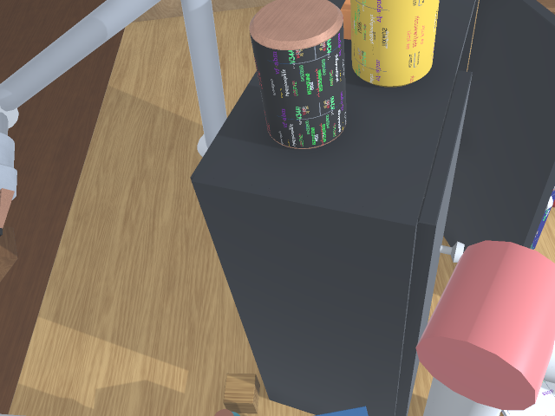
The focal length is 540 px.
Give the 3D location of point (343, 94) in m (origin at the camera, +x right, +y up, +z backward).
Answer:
(0.056, 0.097, -0.462)

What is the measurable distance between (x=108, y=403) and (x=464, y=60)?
0.759 metres

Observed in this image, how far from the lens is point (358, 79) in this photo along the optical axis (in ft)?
1.769

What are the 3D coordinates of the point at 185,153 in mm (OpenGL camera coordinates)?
(-214, 126, -1259)

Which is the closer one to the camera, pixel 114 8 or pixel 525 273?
pixel 525 273

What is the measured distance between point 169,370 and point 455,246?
0.518 meters

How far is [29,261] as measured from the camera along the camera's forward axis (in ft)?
6.598

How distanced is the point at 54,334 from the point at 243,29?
1.002 metres

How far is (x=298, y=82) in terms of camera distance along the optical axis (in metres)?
0.424

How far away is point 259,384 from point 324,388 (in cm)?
16.9

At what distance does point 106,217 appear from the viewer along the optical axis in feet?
3.807

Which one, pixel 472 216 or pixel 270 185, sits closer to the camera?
pixel 270 185

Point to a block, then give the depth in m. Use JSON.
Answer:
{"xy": [242, 393], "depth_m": 0.825}

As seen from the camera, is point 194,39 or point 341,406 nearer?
point 341,406

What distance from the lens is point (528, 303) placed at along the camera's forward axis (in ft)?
0.818

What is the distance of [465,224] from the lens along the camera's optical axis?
0.908 m

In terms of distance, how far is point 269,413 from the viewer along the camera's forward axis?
33.30 inches

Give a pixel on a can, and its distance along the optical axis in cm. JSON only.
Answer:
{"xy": [301, 70], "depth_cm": 41.6}

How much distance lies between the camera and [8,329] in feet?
5.997
